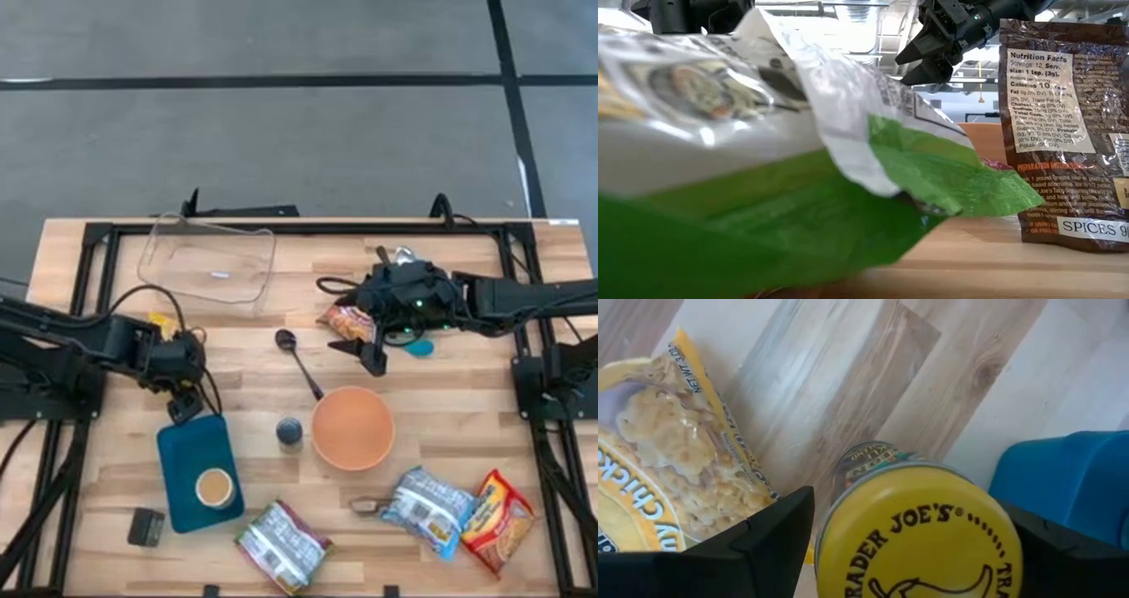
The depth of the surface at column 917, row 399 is 17 cm.
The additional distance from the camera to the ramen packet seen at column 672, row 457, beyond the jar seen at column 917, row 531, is 5 cm.
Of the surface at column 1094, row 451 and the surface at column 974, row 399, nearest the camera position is the surface at column 1094, row 451.
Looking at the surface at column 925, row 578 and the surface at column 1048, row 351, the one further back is the surface at column 1048, row 351.
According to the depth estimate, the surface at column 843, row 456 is 16 cm from the camera.
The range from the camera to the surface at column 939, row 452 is 17 cm.
